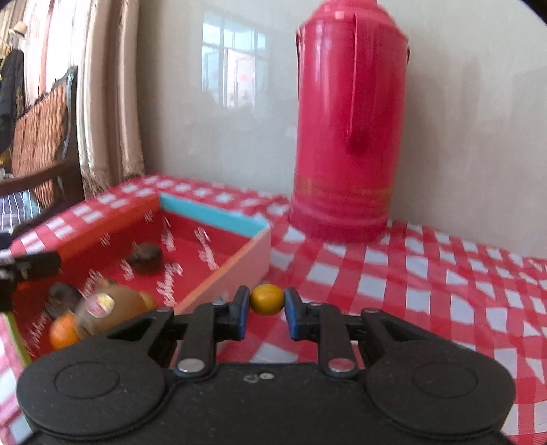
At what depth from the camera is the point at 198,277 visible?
0.261 metres

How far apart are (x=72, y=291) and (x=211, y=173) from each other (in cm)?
44.2

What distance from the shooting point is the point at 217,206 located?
1.392 ft

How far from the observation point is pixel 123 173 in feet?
2.007

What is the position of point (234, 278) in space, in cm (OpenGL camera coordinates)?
(-2.7, -3.8, -20.4)

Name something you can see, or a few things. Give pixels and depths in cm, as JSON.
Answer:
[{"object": "kiwi", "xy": [109, 306], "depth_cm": 14.1}, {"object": "box", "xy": [212, 212], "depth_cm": 28.4}, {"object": "small yellow fruit", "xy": [266, 299], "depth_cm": 12.5}, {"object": "orange fruit", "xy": [63, 330], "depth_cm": 13.7}]

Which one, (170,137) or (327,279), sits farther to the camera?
(170,137)

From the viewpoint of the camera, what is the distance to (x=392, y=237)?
344 millimetres

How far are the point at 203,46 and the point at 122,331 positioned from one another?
593mm

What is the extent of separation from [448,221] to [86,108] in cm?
85.3

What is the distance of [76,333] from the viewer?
5.52 inches

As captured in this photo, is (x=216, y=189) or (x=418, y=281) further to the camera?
(x=216, y=189)

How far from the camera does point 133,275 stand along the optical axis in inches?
10.00

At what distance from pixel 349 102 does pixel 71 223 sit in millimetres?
474

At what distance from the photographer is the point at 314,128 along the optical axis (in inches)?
11.49

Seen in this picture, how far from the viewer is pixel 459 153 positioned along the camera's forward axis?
322 millimetres

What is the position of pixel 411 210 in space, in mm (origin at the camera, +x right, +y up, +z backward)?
(258, 37, -403)

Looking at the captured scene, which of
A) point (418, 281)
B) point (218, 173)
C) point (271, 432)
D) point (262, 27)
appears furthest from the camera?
point (218, 173)
